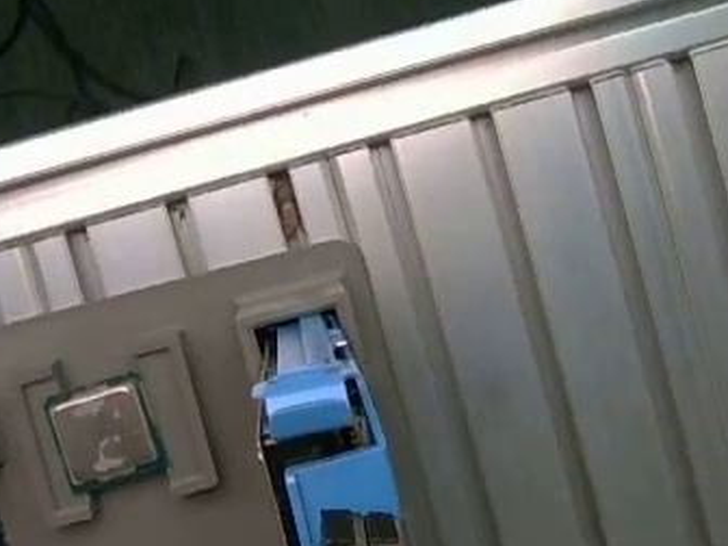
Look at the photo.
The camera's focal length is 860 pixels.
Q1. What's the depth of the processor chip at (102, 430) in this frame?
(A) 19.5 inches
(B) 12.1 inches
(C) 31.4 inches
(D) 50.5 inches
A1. B

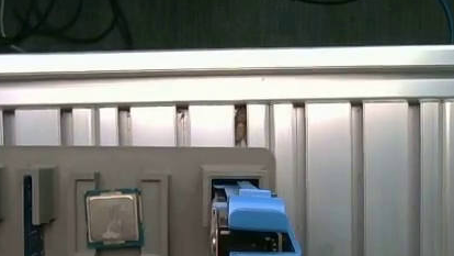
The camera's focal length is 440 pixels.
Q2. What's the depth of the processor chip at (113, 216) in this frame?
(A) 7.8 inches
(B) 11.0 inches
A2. B

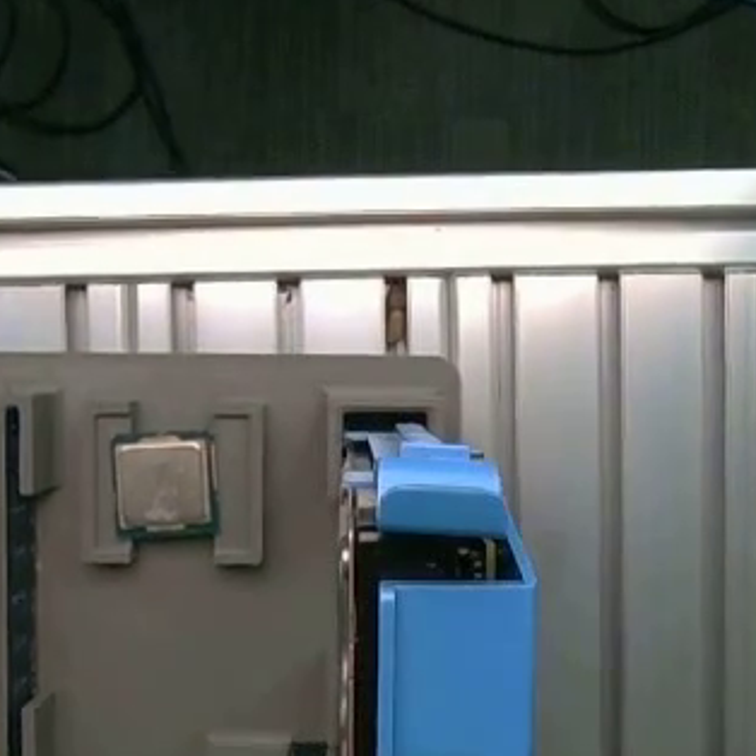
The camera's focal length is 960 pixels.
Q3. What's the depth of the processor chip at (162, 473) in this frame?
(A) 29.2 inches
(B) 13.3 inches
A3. B

